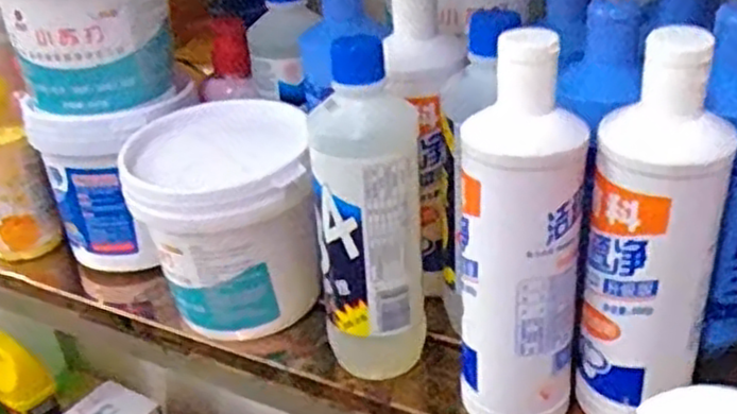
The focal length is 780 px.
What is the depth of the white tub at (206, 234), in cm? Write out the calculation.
Opposite edges: (219, 101), (219, 340)
Real size ≈ 16.5 cm
Apparent size = 340 - 101 = 239 px
Distance from the camera = focal length × real size / apparent size = 780 × 16.5 / 239 = 53.8 cm
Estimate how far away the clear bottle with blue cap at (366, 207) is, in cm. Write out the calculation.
Opposite edges: (357, 34), (373, 380)
Real size ≈ 20.2 cm
Apparent size = √((373 - 357)² + (380 - 34)²) = 346 px
Distance from the camera = focal length × real size / apparent size = 780 × 20.2 / 346 = 45.5 cm
